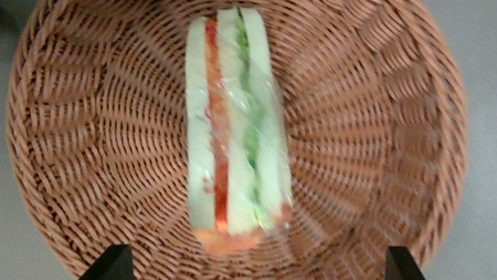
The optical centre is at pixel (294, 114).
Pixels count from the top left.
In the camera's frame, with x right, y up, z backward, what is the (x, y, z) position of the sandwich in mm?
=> -31, -11, -230
